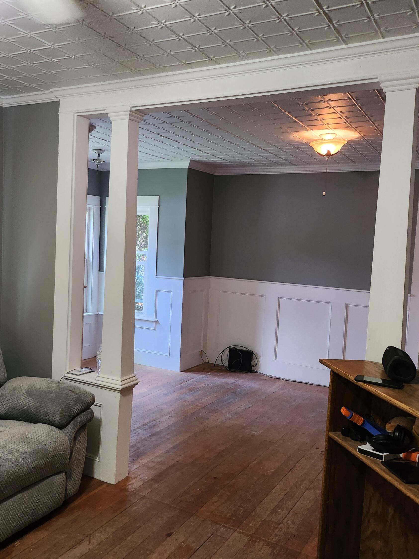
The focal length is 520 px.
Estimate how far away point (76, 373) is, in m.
3.393
